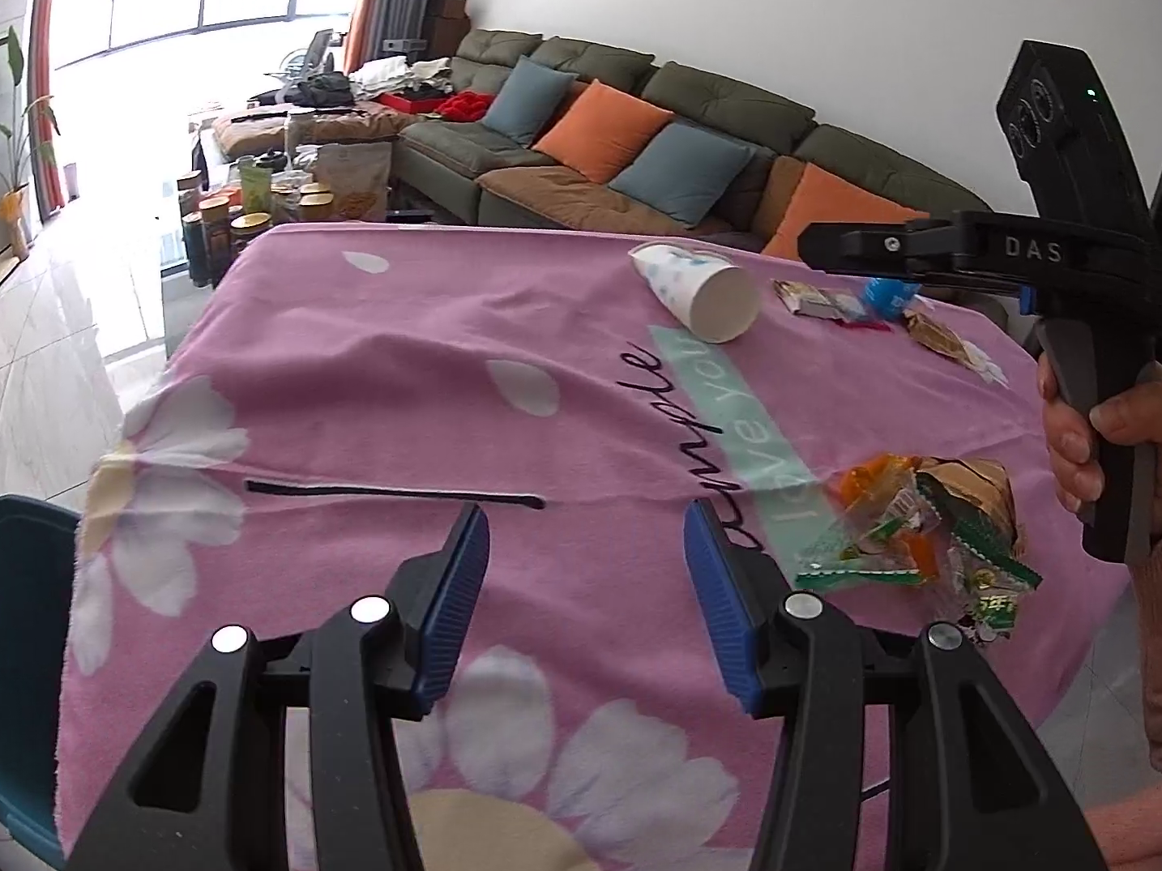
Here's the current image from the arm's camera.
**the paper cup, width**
1.8 inches

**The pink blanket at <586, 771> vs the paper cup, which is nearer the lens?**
the pink blanket

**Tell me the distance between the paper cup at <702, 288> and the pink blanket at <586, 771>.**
10.1 inches

